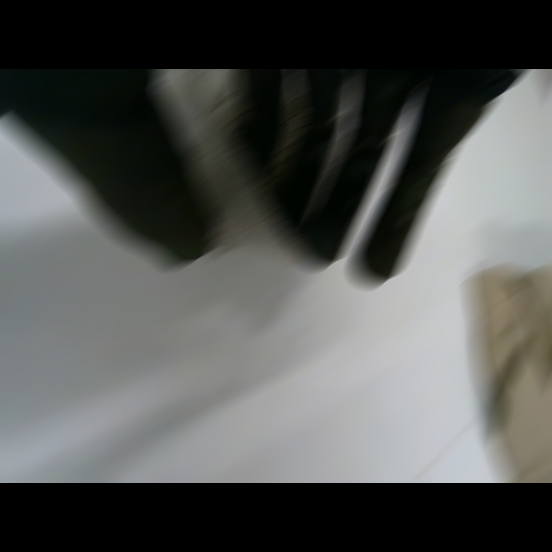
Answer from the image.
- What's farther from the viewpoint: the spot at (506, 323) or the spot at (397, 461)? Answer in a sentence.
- The spot at (506, 323) is the more distant one.
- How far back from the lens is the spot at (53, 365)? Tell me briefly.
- Around 14.9 centimetres.
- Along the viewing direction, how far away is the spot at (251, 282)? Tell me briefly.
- Roughly 20.5 centimetres from the viewpoint.
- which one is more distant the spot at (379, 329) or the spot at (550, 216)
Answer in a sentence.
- The farther one is the spot at (550, 216).
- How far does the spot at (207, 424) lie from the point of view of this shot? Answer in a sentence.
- Its depth is about 17.7 centimetres.
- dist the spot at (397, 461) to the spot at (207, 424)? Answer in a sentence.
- That's roughly 14.6 centimetres.
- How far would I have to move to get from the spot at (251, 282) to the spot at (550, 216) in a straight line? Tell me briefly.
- About 45.7 centimetres.
